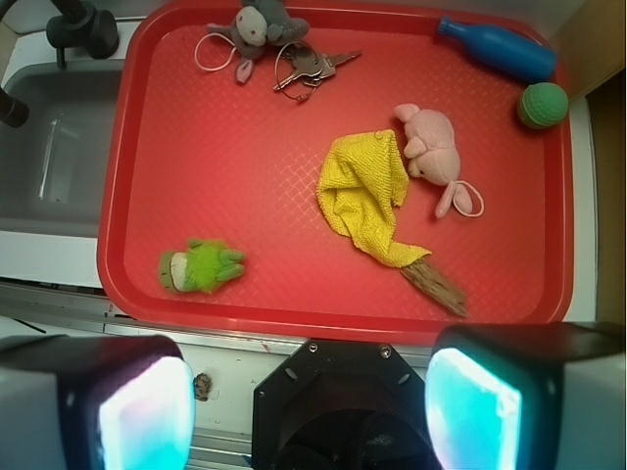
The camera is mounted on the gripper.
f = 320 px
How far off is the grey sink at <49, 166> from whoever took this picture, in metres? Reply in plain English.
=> Seen from the camera, the grey sink at <49, 166> lies at a depth of 0.335 m.
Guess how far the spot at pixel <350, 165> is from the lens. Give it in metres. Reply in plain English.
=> The spot at pixel <350, 165> lies at roughly 0.248 m from the camera.
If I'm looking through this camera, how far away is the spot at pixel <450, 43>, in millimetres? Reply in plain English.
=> From where the picture was taken, the spot at pixel <450, 43> is about 297 mm away.
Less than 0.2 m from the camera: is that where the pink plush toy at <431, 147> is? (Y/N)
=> N
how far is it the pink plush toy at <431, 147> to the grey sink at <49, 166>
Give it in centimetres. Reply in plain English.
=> Taking depth into account, the pink plush toy at <431, 147> and the grey sink at <49, 166> are 38.7 cm apart.
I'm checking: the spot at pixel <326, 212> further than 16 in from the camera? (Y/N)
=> N
